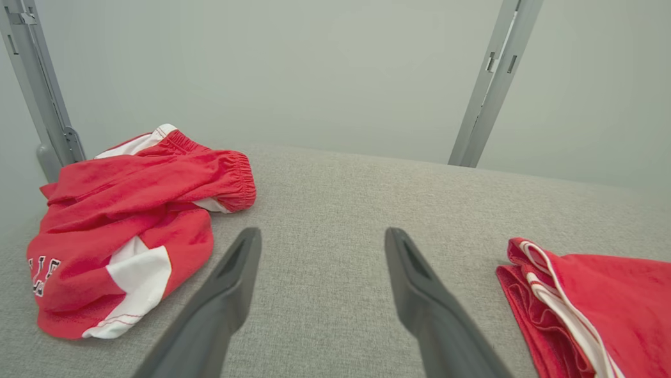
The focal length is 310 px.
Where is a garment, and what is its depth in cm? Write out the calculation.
Location: (119, 245)
Opposite edges: (35, 299), (210, 149)
Apparent size = sqrt((210 - 35)^2 + (299 - 149)^2) = 230 px
Physical size: about 17.7 cm
Distance = focal length * physical size / apparent size = 310 * 17.7 / 230 = 23.9 cm
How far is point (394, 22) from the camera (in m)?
0.615
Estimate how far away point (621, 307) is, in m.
0.211
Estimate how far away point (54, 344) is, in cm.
19.1
